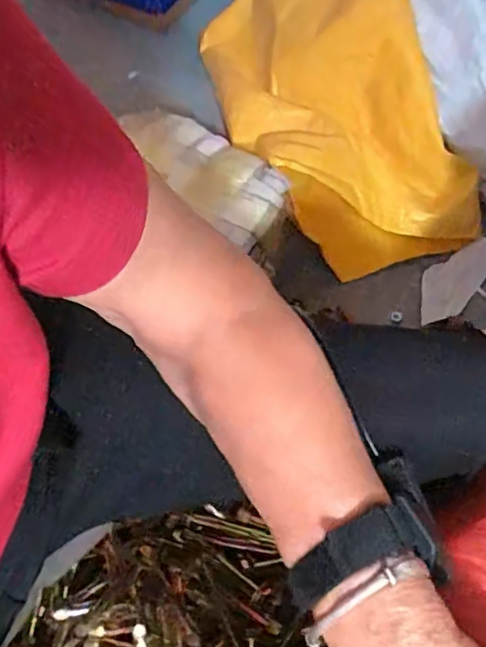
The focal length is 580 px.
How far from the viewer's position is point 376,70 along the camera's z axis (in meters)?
0.904

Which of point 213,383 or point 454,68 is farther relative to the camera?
point 454,68

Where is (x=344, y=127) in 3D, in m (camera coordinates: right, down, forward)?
(0.160, -0.297, 0.915)

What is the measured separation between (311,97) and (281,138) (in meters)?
0.142

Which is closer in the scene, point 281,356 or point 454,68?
point 281,356

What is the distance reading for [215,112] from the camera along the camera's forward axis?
106.9cm

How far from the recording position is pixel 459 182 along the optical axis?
0.896m

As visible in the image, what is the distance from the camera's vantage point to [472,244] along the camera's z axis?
91.1cm

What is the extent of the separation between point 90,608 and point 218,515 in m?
0.139

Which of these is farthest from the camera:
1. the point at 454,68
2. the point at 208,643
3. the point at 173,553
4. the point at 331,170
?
the point at 454,68

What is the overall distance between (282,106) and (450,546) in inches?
30.62

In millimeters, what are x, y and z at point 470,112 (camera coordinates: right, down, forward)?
(347, -316, 882)

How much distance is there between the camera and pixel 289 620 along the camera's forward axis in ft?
1.537

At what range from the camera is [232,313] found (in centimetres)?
30.8

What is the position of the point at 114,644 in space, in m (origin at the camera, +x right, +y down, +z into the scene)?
(-0.115, 0.292, 0.514)

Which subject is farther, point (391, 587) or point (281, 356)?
point (281, 356)

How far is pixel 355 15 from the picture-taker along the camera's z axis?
0.910 metres

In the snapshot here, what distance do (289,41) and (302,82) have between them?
77 mm

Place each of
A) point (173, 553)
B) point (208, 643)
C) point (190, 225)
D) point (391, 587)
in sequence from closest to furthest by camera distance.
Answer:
point (391, 587) < point (190, 225) < point (208, 643) < point (173, 553)

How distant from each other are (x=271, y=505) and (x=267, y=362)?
73 mm

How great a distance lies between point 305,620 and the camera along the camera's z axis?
46.7cm

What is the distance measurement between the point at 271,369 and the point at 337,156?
649 millimetres

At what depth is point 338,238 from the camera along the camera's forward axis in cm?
92.5
